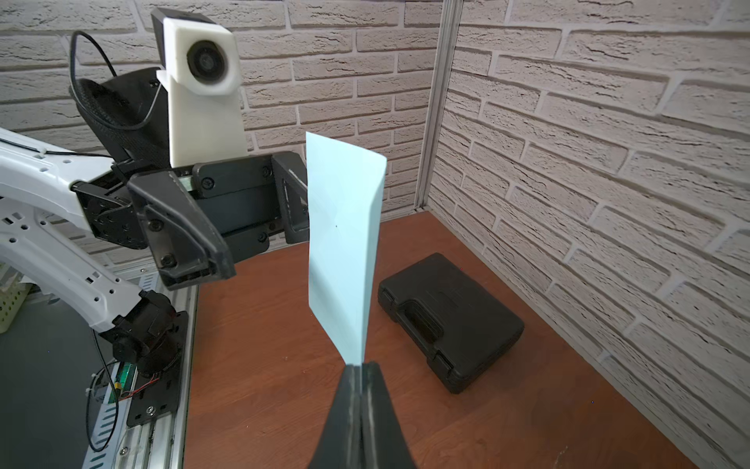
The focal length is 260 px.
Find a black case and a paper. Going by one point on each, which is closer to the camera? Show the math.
Black case: pixel (457, 321), depth ≈ 49.5 cm
Paper: pixel (345, 168), depth ≈ 9.4 cm
Comparison: 9.4 < 49.5
Closer: paper
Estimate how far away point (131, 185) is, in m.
0.140
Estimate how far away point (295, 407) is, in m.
0.448
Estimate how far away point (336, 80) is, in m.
0.654
